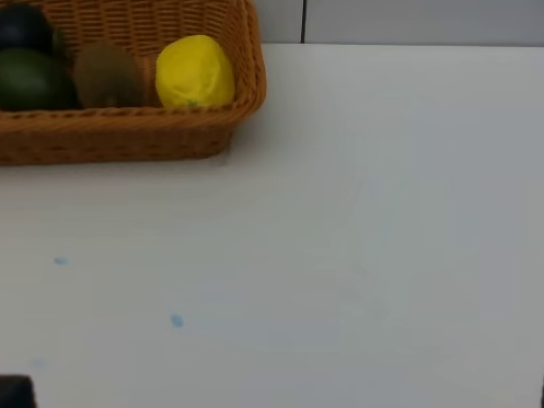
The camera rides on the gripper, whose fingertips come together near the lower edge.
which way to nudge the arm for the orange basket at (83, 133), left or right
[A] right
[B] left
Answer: [B]
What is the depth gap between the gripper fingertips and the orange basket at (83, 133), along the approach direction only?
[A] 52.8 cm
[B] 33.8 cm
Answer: [B]
